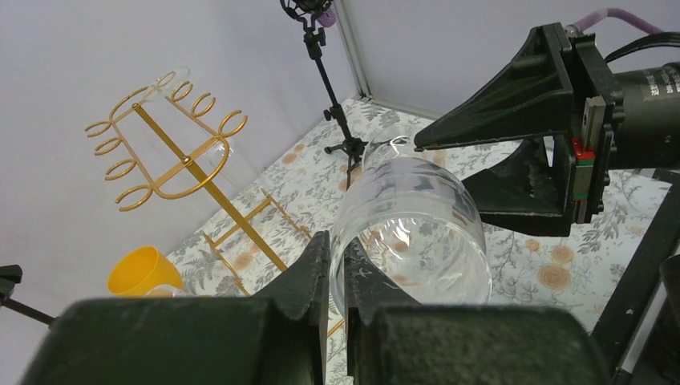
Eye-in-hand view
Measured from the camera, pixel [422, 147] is 0.20 m away.
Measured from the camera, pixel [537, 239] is 0.52 m away.
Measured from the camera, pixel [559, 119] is 0.17 m away.
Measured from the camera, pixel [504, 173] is 0.23 m away.
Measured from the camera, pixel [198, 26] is 0.64 m away.
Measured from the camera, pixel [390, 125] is 0.82 m away.
